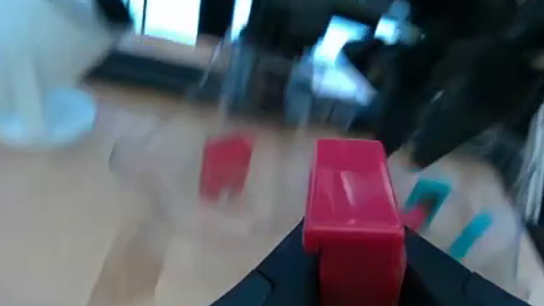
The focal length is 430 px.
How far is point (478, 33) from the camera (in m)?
0.26
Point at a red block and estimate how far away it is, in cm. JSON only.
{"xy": [351, 228], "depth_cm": 7.8}
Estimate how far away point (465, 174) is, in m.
0.61
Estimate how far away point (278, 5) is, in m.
0.48
